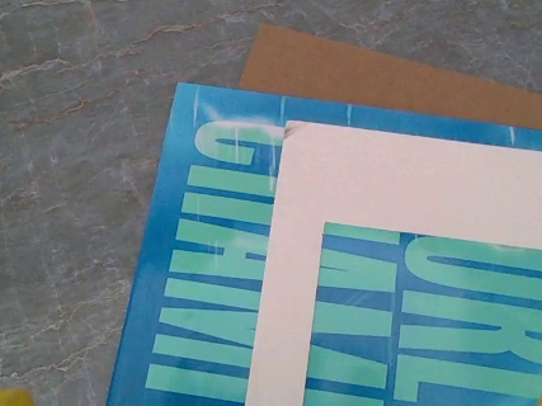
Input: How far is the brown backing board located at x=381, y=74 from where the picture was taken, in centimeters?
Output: Somewhere near 26.0 cm.
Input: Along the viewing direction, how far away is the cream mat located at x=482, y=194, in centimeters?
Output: It's 23.8 cm away.
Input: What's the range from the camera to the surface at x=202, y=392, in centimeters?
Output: Approximately 21.5 cm.
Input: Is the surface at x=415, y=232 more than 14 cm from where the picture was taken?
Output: yes
